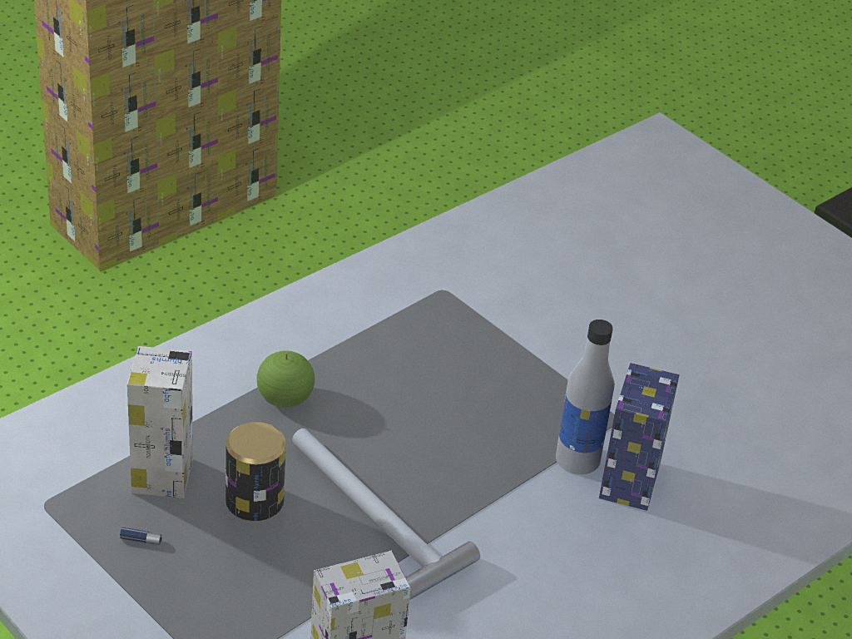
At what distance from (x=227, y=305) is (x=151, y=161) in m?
0.334

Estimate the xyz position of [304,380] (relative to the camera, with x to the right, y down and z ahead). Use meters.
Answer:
(-0.162, 0.081, 2.493)

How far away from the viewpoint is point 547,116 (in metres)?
4.494

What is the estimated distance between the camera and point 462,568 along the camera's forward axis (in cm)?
231.9

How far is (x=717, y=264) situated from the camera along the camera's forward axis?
2.841 m

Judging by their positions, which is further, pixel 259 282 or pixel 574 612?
pixel 259 282

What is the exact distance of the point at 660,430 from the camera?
2.342 meters

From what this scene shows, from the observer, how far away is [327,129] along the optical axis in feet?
14.399

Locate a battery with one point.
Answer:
(141, 536)

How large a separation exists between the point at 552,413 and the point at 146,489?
563 mm

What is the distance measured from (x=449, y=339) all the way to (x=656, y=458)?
415mm

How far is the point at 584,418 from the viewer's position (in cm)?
241.0

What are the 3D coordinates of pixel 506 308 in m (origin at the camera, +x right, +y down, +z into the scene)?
(0.117, -0.016, 2.726)

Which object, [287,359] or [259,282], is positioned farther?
[259,282]

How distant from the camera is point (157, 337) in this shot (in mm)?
3791

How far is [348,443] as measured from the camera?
2487mm

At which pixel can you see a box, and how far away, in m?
(160, 421), 2.304 m

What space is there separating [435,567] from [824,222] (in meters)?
0.998

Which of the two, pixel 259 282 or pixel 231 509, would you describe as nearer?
pixel 231 509
